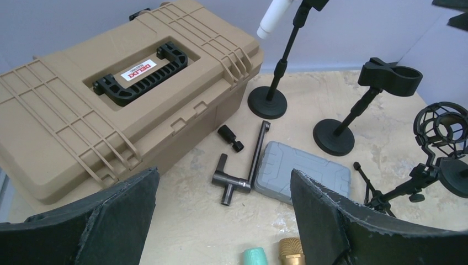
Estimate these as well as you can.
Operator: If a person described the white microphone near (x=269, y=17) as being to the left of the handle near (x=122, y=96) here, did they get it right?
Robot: No
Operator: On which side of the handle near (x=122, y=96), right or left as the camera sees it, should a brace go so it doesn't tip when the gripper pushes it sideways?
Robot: Left
